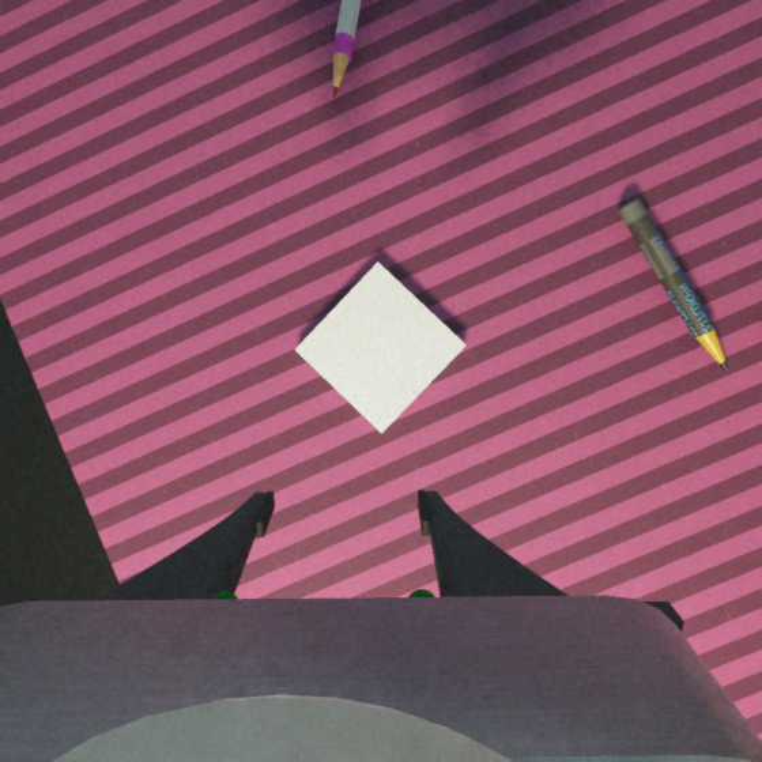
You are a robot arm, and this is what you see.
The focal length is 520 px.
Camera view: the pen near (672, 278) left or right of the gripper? Right.
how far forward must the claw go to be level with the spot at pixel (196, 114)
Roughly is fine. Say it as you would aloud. Eighteen centimetres.
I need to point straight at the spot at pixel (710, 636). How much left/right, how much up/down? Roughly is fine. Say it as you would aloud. Right eighteen centimetres; down thirteen centimetres.
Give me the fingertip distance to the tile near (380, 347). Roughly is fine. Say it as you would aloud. Thirteen centimetres.
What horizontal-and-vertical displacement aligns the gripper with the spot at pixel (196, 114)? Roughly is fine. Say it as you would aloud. Left nine centimetres; up thirteen centimetres.
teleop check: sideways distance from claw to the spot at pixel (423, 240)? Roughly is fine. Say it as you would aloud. Right three centimetres.
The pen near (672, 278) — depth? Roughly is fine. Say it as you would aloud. Twenty-six centimetres.
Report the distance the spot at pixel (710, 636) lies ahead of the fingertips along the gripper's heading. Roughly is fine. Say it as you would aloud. Eight centimetres.
